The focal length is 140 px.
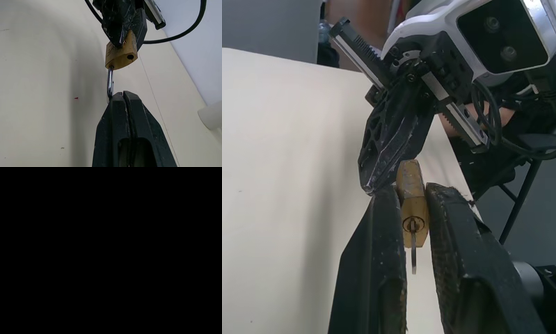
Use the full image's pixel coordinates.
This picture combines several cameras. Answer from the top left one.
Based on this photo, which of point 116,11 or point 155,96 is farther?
point 155,96

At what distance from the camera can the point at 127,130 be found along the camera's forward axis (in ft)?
0.202

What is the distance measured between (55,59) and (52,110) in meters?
0.081

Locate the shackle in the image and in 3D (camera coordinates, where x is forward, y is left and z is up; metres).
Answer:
[110,83], at (0.102, 0.000, 0.000)

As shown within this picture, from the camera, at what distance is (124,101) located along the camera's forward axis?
0.250ft

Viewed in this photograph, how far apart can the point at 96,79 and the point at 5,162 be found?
0.509 ft

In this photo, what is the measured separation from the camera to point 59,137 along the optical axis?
14.5 cm

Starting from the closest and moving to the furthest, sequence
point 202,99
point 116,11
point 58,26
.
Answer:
point 116,11 < point 58,26 < point 202,99

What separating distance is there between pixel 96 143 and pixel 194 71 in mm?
674

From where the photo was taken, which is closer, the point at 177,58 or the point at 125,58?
the point at 125,58

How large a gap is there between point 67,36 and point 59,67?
78 mm

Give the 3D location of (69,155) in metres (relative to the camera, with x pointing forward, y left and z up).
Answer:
(0.141, 0.041, -0.076)

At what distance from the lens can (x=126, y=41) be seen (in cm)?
11.0

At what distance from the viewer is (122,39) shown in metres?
0.106

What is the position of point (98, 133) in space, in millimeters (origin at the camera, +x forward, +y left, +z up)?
(63, 5, -24)

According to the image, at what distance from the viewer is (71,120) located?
16.4cm

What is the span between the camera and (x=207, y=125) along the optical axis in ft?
1.327

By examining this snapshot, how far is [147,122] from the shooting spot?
64 millimetres
